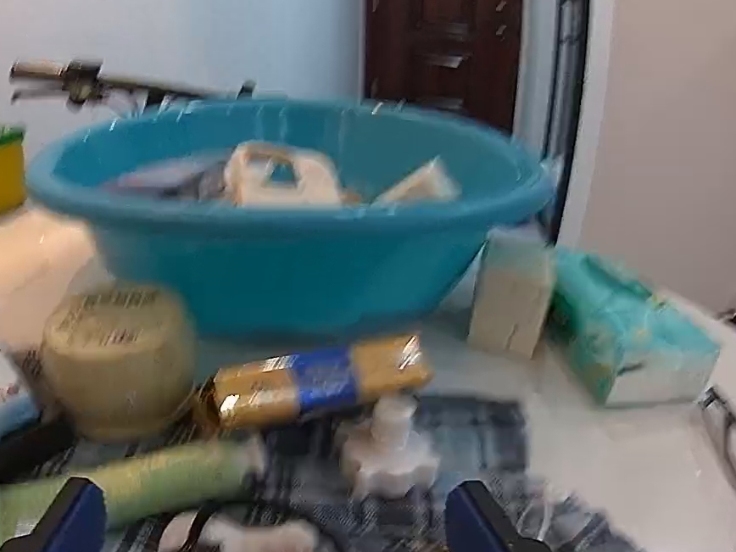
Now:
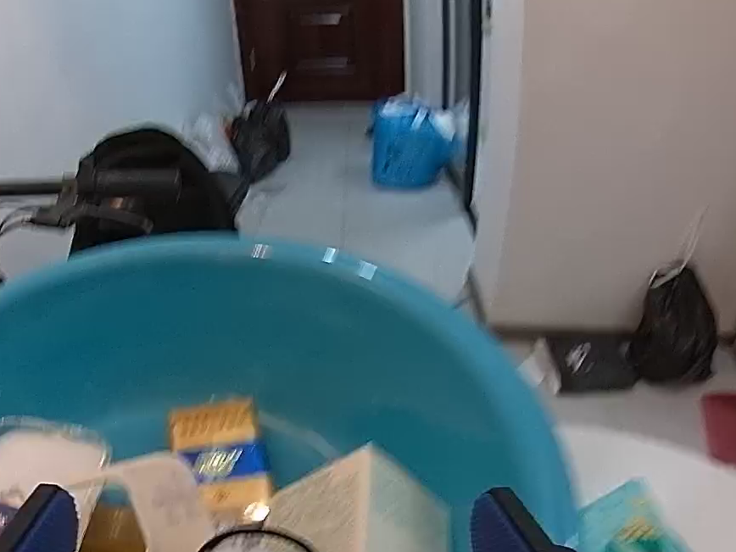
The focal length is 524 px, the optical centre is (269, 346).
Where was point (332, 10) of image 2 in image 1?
[454, 53]
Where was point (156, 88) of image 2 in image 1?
[284, 90]
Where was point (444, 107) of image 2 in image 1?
[544, 156]
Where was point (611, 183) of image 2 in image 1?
[675, 223]
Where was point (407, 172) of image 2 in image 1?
hidden
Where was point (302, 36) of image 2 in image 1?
[423, 74]
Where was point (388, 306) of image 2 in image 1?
[453, 131]
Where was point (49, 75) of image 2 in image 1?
[197, 51]
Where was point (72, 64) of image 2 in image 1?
[217, 47]
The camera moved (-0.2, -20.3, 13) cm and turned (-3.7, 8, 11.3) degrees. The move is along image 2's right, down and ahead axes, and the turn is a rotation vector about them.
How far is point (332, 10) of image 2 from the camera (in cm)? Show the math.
Match in image 1: (454, 53)
Lens distortion: too large to triangulate
Depth by eye ≈ 311.2 cm
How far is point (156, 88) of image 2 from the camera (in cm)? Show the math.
Match in image 1: (284, 90)
Lens distortion: too large to triangulate
Depth by eye ≈ 203.8 cm
